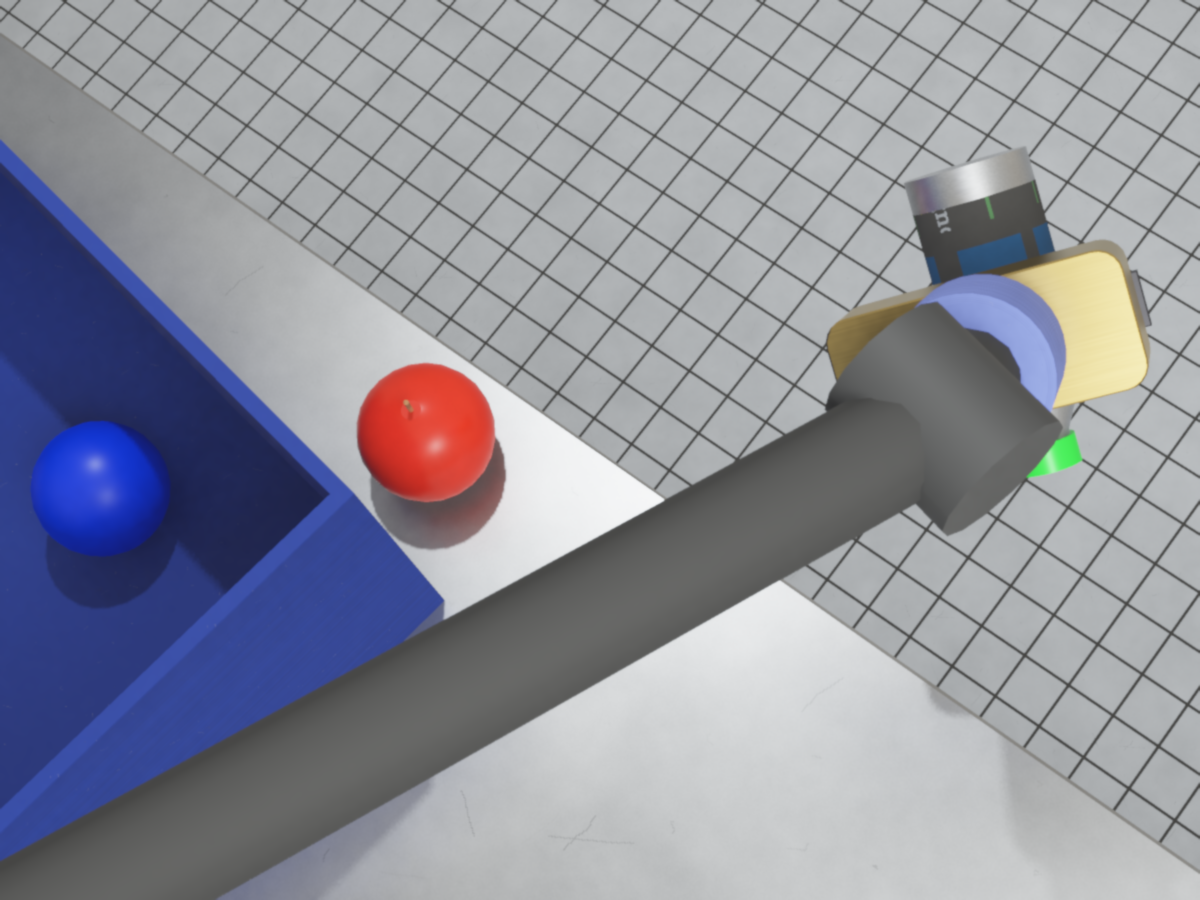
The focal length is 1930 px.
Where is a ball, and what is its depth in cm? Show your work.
Location: (100, 488)
Opposite edges: (51, 440), (148, 537)
Size in pixels = sqrt((148 - 51)**2 + (537 - 440)**2) = 137 px
True size ~ 6.6 cm
Distance from the camera = focal length * true size / size in pixels = 1930 * 6.6 / 137 = 93.0 cm
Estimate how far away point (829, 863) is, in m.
0.878
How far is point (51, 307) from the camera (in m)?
1.028
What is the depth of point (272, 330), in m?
1.008
